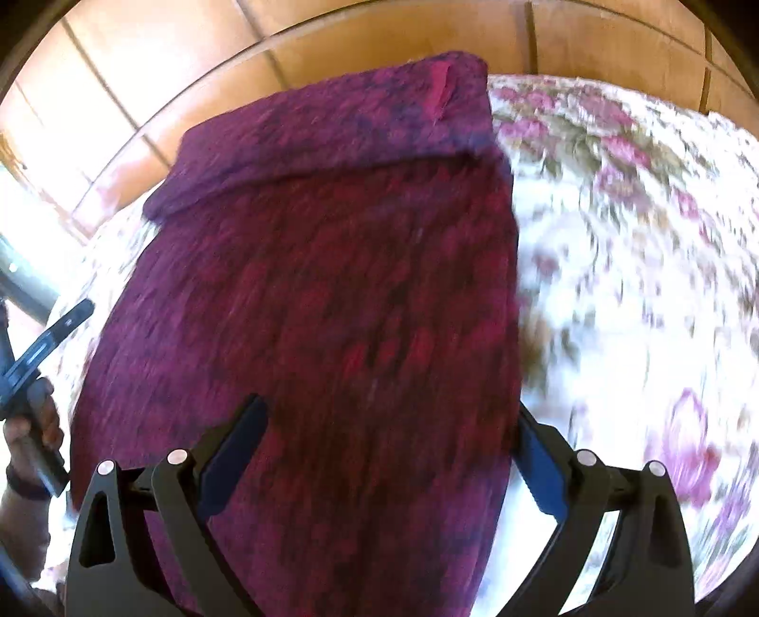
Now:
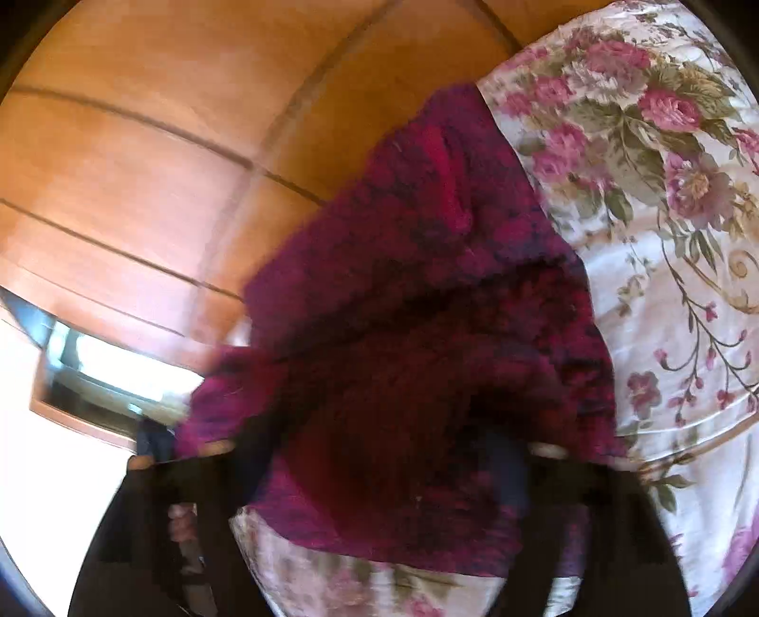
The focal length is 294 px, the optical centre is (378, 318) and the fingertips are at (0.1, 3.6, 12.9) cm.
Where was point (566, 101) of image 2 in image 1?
[546, 109]
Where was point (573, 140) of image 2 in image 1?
[538, 128]
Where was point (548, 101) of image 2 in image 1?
[533, 103]
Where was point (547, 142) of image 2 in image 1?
[517, 120]
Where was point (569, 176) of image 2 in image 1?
[523, 140]
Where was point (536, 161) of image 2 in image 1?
[502, 124]
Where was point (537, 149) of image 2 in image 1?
[507, 120]
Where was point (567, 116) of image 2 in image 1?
[541, 116]
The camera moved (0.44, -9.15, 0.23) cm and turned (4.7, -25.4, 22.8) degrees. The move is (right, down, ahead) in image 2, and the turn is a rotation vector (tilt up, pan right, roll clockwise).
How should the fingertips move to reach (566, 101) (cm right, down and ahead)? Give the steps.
Match in image 1: (546, 109)
Lens distortion: too large to triangulate
Depth ≈ 14.6 cm
Right of the camera ≈ 14.8 cm
Down from the camera ≈ -17.1 cm
From the fingertips = (right, down, depth) - fingertips = (14.8, -17.1, 14.6) - (0.1, 3.6, 12.9) = (14.7, -20.7, 1.7) cm
Is that point where the fingertips would close? no
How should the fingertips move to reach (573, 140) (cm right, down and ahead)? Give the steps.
Match in image 1: (538, 128)
Lens distortion: too large to triangulate
Depth ≈ 14.1 cm
Right of the camera ≈ 13.5 cm
Down from the camera ≈ -12.3 cm
From the fingertips = (right, down, depth) - fingertips = (13.5, -12.3, 14.1) - (0.1, 3.6, 12.9) = (13.4, -15.9, 1.2) cm
Is that point where the fingertips would close? no
